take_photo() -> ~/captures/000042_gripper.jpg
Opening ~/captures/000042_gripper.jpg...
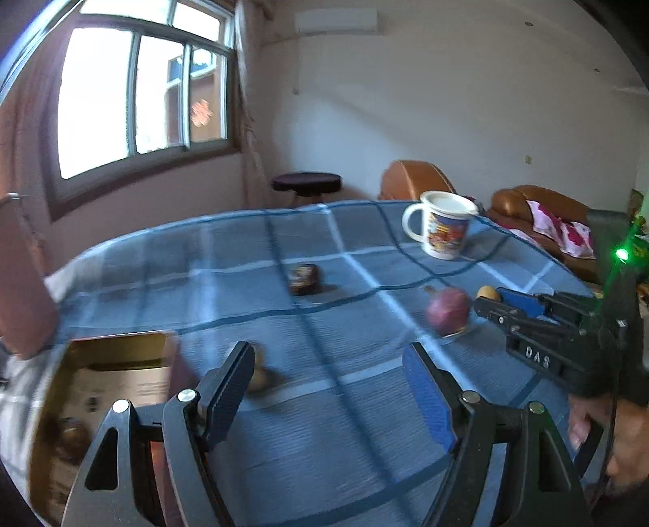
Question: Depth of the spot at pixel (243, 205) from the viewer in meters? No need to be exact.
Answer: 2.3 meters.

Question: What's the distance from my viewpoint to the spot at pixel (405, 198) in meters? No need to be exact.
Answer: 1.3 meters.

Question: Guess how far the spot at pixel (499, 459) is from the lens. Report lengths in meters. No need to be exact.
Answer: 0.1 meters.

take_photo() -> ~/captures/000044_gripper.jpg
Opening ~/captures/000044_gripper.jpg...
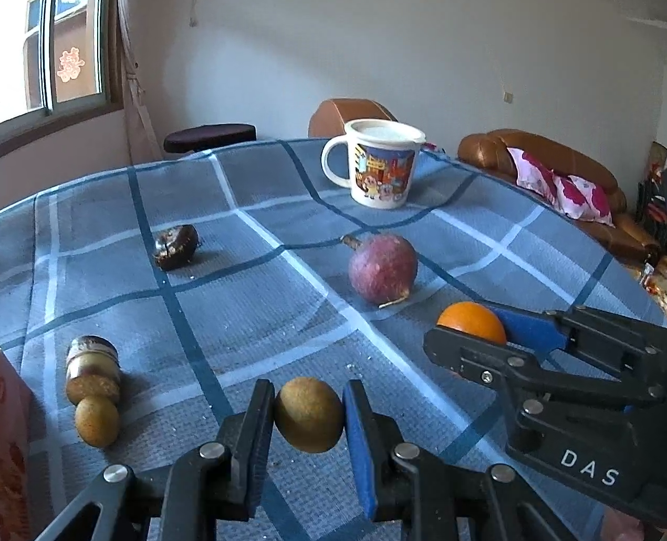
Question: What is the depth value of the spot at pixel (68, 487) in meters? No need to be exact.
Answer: 0.1 meters.

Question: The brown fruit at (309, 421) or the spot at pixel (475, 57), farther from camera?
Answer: The spot at pixel (475, 57).

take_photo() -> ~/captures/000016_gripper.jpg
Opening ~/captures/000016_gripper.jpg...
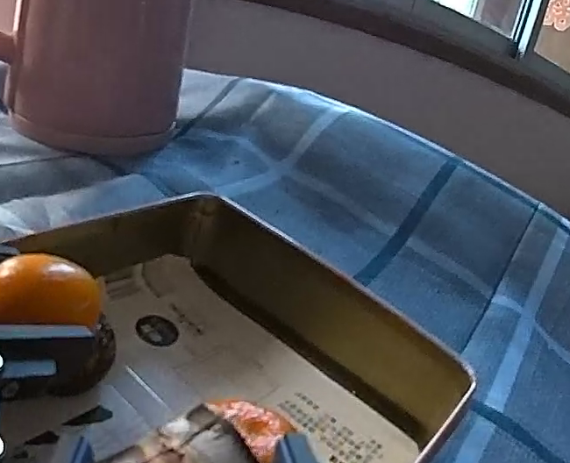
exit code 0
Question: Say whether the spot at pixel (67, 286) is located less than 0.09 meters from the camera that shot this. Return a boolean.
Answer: False

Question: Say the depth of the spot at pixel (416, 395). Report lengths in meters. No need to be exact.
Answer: 0.2 meters.

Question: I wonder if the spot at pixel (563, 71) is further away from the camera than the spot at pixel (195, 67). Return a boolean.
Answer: True

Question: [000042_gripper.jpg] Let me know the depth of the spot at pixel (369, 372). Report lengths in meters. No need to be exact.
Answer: 0.2 meters.

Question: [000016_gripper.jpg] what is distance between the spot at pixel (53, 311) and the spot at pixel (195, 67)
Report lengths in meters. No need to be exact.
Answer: 1.1 meters.

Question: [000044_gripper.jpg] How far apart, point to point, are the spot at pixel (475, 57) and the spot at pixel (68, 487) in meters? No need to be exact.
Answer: 3.0 meters.

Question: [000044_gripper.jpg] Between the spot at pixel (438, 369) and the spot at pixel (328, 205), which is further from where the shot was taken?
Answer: The spot at pixel (328, 205).

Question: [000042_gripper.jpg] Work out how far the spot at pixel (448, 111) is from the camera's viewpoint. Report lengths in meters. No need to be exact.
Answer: 1.8 meters.

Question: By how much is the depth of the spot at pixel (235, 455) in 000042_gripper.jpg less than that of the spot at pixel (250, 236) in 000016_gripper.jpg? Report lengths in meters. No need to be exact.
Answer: 0.1 meters.

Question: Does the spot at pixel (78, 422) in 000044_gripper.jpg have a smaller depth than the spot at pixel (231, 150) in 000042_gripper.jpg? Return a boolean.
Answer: True

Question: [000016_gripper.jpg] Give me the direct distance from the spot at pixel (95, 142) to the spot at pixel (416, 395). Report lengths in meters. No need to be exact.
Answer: 0.3 meters.

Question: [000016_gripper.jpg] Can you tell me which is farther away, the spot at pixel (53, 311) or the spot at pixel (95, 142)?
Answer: The spot at pixel (95, 142).

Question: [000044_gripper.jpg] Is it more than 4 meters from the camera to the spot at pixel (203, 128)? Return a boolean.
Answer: False

